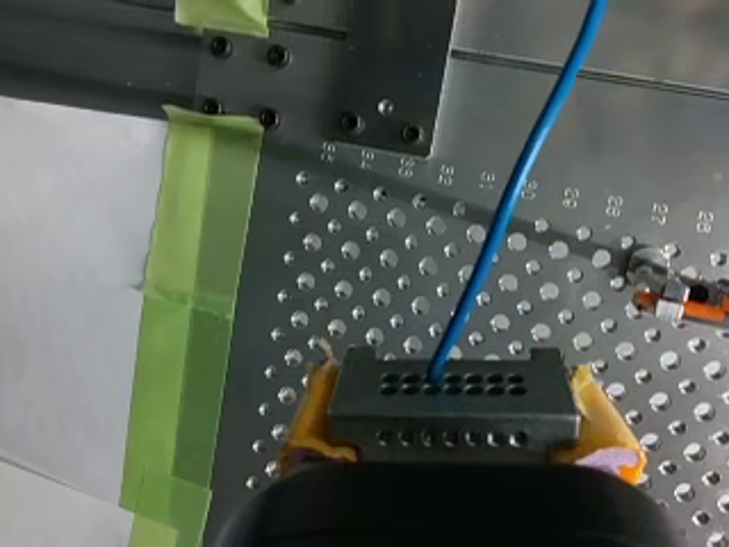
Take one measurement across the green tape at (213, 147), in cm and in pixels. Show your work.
True span: about 4.9 cm
Opposite edges: (141, 325), (229, 336)
Apparent span = sqrt((229 - 141)^2 + (336 - 325)^2) = 89 px
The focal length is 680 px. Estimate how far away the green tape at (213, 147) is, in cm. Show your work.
Distance from the camera = focal length * true span / apparent span = 680 * 4.9 / 89 = 37.4 cm
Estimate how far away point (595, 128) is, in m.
0.31
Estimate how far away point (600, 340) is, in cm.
32.4
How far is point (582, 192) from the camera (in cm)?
31.8
